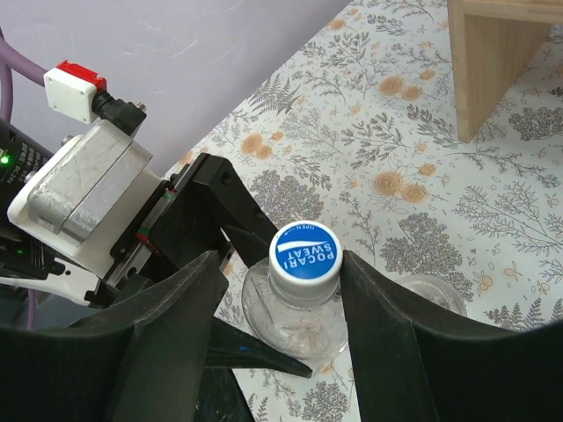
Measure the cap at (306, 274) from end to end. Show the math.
Real size ~ 3.6 cm
Edges: (306, 221), (306, 306)
Size in the image = 306 - 221 = 85 px
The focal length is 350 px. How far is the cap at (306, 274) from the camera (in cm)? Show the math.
Distance = focal length * real size / size in the image = 350 * 3.6 / 85 = 14.8 cm
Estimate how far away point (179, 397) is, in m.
0.094
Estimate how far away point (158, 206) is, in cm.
18.2
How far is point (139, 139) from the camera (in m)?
0.697
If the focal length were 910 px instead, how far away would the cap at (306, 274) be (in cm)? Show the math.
Distance = focal length * real size / size in the image = 910 * 3.6 / 85 = 38.5 cm
